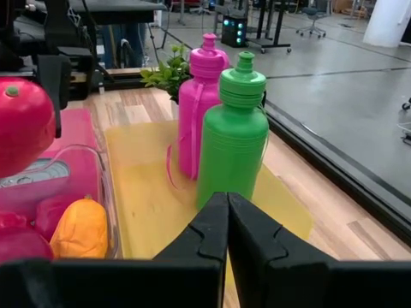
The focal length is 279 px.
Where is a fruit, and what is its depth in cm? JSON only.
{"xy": [8, 124], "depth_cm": 17.8}
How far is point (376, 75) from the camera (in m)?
4.041
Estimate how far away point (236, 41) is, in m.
4.910
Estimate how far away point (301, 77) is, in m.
3.774
